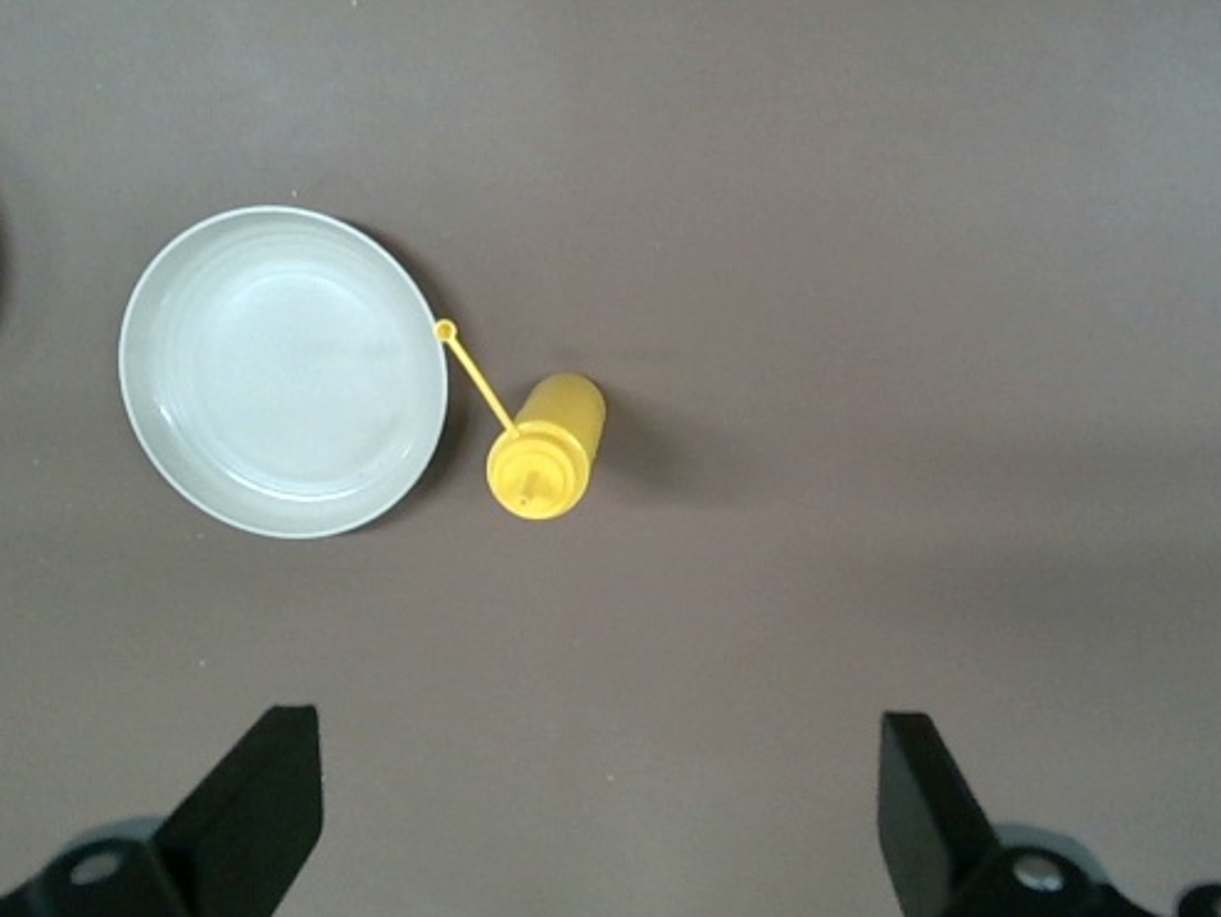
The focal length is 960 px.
Before the grasp: does the plate at column 283, row 357 fit within a 5 inches grip aperture? (Y/N) N
Which is nearer in depth, the yellow squeeze bottle or the plate at column 283, row 357? Answer in a sentence. That's the yellow squeeze bottle.
In three-dimensional space, how far apart are the yellow squeeze bottle at column 542, row 456 and the plate at column 283, row 357? (in inches) Tell me briefly. approx 9.3 inches
